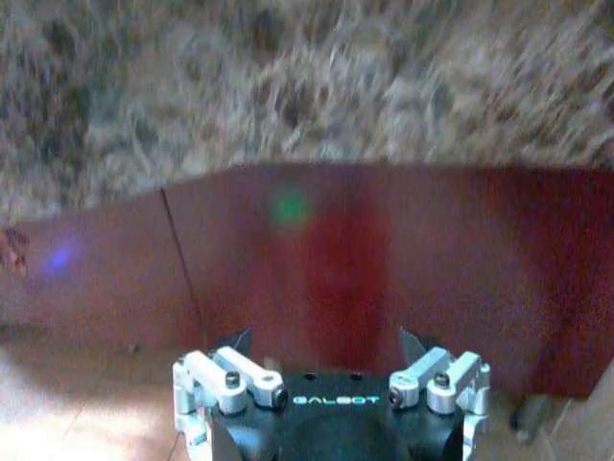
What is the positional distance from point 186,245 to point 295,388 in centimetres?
49.9

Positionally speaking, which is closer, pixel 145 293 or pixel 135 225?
pixel 135 225

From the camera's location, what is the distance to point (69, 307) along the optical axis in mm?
724

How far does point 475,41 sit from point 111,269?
0.69 meters

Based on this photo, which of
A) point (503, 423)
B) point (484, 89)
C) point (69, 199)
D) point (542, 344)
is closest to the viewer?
point (484, 89)

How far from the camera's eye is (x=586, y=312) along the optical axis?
478 mm

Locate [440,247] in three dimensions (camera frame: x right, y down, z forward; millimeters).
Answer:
(202, 13, 478)

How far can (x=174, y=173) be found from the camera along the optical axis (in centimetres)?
40.1

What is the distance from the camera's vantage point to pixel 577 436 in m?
0.60

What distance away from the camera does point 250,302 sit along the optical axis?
0.61 m

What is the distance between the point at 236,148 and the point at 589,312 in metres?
0.56

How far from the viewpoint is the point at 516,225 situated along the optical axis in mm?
437

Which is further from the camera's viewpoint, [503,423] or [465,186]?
[503,423]

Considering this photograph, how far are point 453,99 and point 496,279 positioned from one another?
0.831 feet

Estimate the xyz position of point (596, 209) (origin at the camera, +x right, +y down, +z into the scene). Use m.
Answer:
(0.375, -0.026, 0.405)

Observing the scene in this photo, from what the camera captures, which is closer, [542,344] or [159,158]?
[159,158]

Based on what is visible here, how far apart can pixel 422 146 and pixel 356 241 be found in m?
0.17

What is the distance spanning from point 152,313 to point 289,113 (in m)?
0.50

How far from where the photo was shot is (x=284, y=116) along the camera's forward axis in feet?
1.26

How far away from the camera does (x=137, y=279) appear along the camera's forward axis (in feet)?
2.10

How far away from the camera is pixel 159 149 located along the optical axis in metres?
0.38

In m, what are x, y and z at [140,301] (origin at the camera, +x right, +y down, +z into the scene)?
(-0.363, 0.104, 0.667)

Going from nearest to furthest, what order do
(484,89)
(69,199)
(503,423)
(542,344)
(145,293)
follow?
(484,89) → (69,199) → (542,344) → (145,293) → (503,423)
